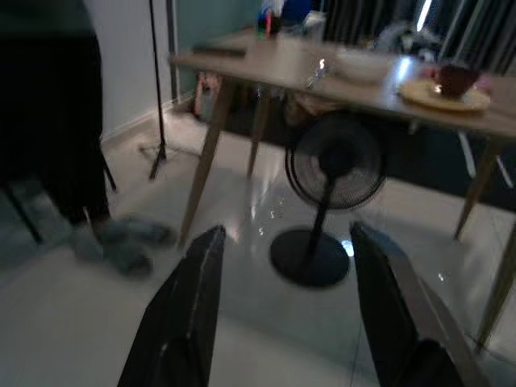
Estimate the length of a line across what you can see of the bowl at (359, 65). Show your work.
Actual size ≈ 14.7 cm
Endpoints: (336, 59), (388, 73)
Size in pixels = √((388 − 336)² + (73 − 59)²) = 54 px
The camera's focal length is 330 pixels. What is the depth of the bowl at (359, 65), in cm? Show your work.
Depth = focal length × actual size / size in pixels = 330 × 14.7 / 54 = 89.8 cm
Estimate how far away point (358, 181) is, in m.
1.049
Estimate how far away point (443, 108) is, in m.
0.777
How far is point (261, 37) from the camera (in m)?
1.211
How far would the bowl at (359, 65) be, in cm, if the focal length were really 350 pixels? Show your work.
Depth = focal length × actual size / size in pixels = 350 × 14.7 / 54 = 95.3 cm
